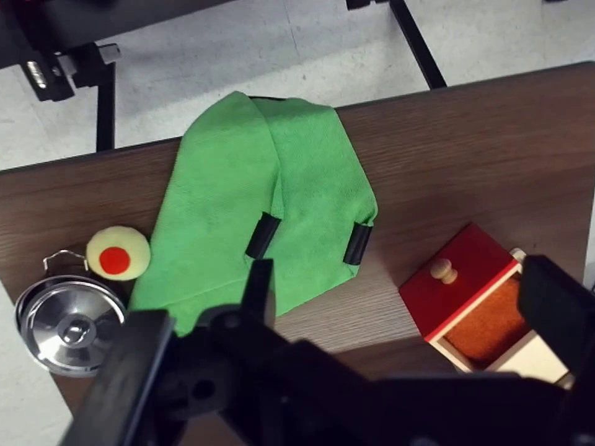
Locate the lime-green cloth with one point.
(242,192)
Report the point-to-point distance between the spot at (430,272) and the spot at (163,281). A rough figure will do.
~282 millimeters
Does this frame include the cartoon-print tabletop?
nope
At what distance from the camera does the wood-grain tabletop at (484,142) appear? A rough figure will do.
That's 453 millimeters.
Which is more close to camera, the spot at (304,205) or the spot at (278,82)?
I'd say the spot at (304,205).
